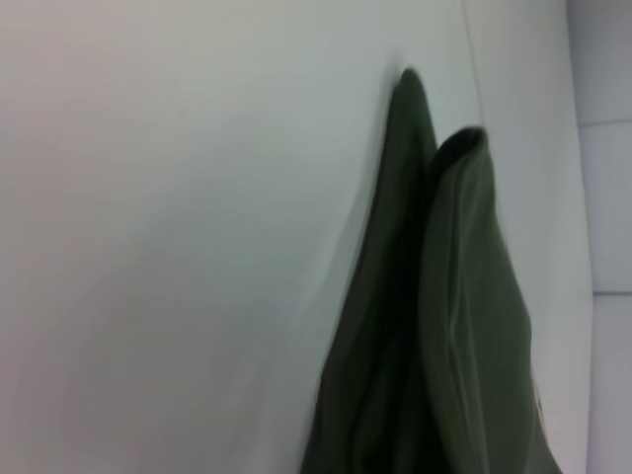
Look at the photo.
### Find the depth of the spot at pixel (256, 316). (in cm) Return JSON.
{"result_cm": 15.5}

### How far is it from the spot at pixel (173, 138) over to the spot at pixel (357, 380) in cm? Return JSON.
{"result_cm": 10.5}

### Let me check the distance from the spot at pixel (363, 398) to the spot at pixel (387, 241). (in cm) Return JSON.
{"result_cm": 5.7}

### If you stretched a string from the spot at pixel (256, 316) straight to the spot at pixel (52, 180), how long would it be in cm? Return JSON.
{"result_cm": 6.7}

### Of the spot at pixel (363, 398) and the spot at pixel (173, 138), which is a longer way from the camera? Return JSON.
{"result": "spot at pixel (363, 398)"}

